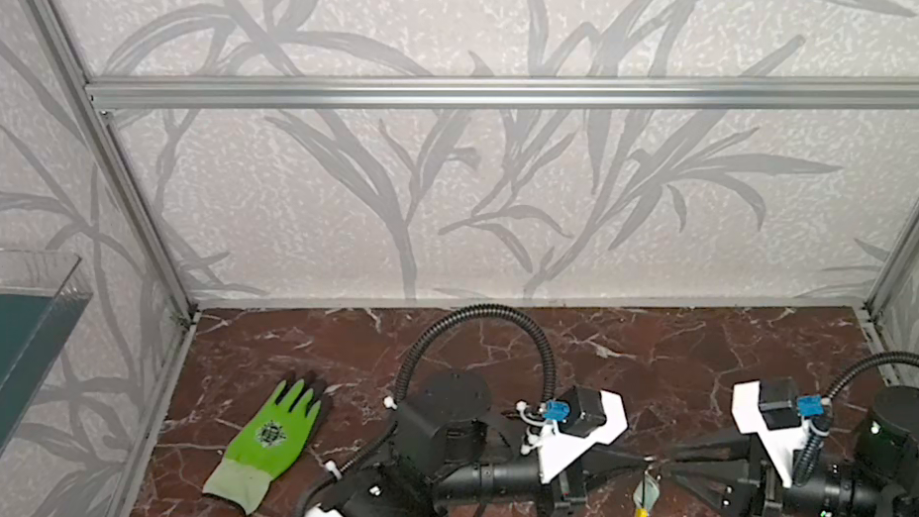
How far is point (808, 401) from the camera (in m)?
0.563
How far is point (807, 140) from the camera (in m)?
1.053
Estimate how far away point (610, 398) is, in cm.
57.2
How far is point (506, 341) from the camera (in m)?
1.192
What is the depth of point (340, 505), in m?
0.554
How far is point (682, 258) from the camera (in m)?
1.221
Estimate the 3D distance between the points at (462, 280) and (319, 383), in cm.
30.1
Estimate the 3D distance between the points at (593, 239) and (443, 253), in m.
0.247
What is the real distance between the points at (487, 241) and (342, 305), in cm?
28.1
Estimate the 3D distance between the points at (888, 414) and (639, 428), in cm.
53.6
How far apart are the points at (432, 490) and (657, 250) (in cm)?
76.7
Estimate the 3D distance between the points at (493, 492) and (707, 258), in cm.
76.6
